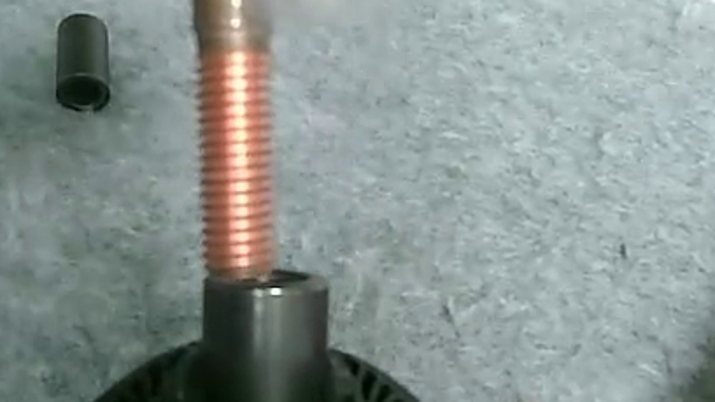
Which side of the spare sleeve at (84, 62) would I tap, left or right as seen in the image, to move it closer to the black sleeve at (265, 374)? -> Left
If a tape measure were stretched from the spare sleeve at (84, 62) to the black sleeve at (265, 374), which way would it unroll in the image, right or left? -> Right
